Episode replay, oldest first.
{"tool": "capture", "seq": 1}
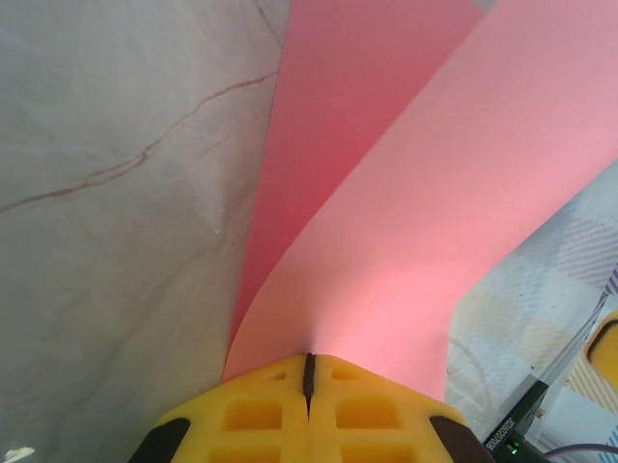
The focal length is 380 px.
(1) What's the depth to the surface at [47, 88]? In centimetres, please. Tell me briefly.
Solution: About 3.3 centimeters from the camera.
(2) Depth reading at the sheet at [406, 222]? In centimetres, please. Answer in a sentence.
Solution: That's 10.0 centimeters.
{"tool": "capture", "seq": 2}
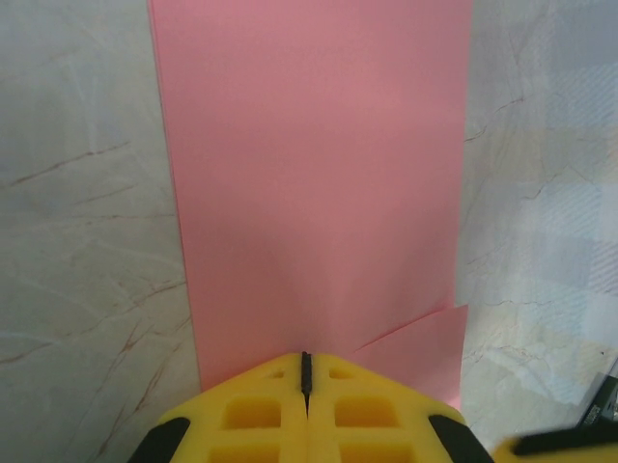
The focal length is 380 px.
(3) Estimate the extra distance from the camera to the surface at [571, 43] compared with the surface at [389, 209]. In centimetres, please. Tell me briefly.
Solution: Estimated 8.0 centimeters.
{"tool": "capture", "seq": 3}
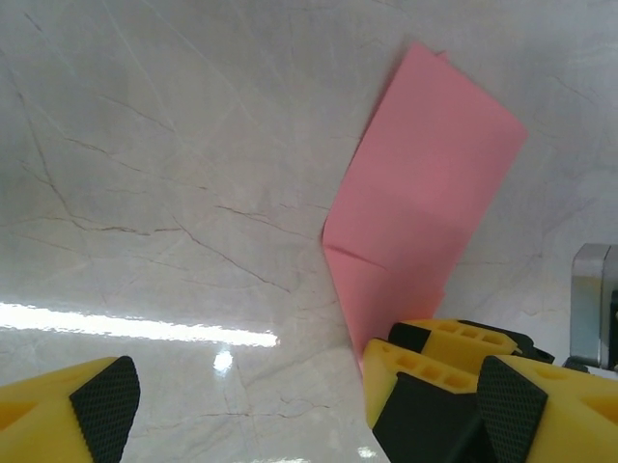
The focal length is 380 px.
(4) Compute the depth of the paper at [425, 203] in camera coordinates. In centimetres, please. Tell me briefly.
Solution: Somewhere near 20.5 centimeters.
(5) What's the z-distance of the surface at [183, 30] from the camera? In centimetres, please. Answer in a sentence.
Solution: The depth is 12.5 centimeters.
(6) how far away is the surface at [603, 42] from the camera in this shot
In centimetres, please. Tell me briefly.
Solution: Roughly 24.2 centimeters from the viewpoint.
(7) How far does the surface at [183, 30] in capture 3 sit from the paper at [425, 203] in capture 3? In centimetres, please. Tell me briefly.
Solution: Roughly 14.2 centimeters.
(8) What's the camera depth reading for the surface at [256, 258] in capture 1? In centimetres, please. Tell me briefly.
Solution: Somewhere near 7.1 centimeters.
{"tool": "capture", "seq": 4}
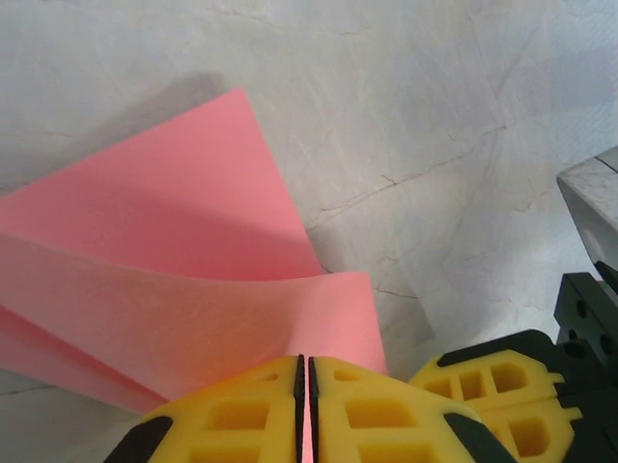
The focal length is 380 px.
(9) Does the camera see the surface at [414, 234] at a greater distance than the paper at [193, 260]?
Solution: yes
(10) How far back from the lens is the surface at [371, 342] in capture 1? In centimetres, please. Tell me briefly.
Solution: Estimated at 11.4 centimeters.
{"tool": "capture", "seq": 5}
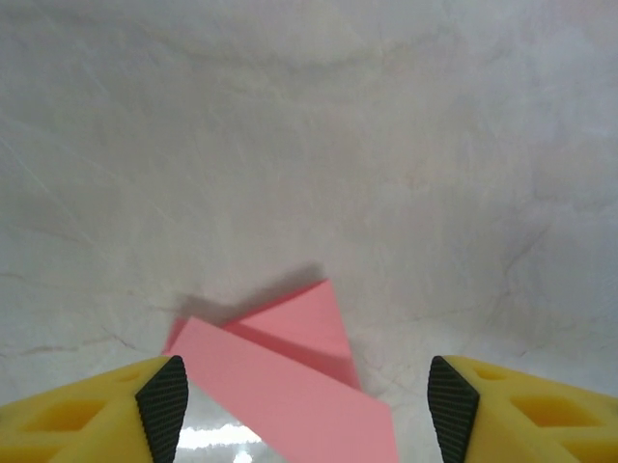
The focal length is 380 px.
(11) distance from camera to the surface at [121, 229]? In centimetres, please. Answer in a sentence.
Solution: That's 14.5 centimeters.
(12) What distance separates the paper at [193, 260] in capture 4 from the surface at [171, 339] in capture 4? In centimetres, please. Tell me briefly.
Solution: Close to 2.2 centimeters.
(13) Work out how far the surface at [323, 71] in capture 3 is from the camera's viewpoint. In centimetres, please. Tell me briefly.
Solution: Estimated at 15.4 centimeters.
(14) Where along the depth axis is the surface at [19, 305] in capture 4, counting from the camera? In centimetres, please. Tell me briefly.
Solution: Maybe 6.3 centimeters.
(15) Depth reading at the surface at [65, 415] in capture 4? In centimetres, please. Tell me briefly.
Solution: Depth: 7.8 centimeters.
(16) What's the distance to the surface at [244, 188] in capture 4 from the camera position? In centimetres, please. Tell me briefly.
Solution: Close to 10.0 centimeters.
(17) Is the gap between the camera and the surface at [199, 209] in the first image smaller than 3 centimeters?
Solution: no
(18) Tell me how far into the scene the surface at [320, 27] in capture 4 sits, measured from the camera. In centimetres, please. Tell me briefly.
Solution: Close to 11.5 centimeters.
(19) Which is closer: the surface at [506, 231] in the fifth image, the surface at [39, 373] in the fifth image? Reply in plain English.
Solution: The surface at [39, 373] in the fifth image, by the look of it.
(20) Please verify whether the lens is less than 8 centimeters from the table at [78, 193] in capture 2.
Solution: yes
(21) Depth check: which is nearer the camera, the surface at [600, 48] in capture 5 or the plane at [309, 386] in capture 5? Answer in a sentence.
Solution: I'd say the plane at [309, 386] in capture 5.
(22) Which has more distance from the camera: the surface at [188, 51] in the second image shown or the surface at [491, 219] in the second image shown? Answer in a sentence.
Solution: The surface at [491, 219] in the second image shown is further away.
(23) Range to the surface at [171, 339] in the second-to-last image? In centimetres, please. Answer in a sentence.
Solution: It's about 7.1 centimeters away.
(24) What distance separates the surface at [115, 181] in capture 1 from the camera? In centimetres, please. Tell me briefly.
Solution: Depth: 4.0 centimeters.
